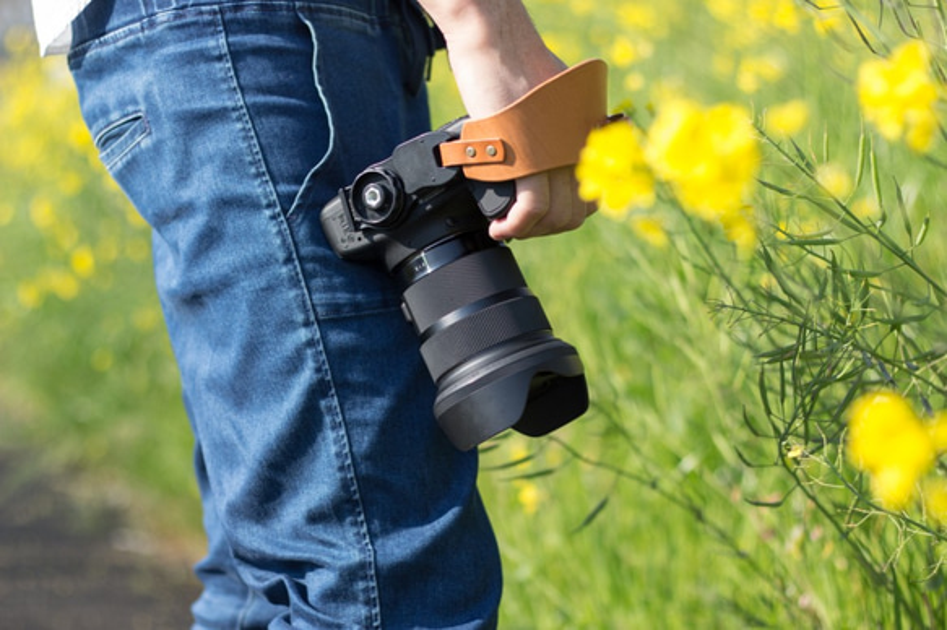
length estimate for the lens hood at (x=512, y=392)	95 mm
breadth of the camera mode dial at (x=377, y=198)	33 mm
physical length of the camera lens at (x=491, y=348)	135 mm
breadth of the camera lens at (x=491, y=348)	80 mm
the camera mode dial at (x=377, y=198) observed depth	1017 mm
